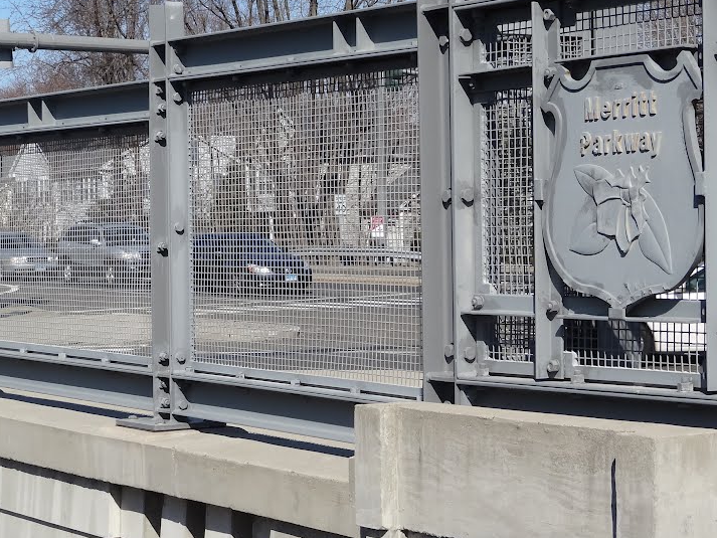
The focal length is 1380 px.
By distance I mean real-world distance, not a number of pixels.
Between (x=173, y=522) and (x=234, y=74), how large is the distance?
2589mm

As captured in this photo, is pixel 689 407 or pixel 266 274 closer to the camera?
pixel 689 407

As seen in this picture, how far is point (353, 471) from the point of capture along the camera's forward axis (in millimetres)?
6287

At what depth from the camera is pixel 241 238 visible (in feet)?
25.9

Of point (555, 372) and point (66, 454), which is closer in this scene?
point (555, 372)

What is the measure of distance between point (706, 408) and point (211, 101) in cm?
387

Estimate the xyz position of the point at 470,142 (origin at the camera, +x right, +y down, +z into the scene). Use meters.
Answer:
(0.52, -0.59, 6.43)

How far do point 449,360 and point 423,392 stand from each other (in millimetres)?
223

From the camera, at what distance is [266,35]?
7.80m

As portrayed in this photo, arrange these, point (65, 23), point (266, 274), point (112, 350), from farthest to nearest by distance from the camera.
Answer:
point (65, 23) > point (112, 350) > point (266, 274)

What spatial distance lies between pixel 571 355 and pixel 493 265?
0.65m

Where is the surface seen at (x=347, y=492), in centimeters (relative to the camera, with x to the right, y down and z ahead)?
(-5, 104, 641)

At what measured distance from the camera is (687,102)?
5380 millimetres

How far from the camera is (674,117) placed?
5431 millimetres

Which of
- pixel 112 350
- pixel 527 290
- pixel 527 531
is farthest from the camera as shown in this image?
pixel 112 350

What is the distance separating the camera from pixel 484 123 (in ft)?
21.1

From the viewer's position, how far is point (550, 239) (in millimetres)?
5927

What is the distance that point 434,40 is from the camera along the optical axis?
661cm

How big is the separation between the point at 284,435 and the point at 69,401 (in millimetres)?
2640

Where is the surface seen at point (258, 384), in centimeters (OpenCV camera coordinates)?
(-56, 65, 774)

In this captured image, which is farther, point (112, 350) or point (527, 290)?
point (112, 350)

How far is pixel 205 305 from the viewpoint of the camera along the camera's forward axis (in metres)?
8.23

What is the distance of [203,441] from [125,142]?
7.06 ft
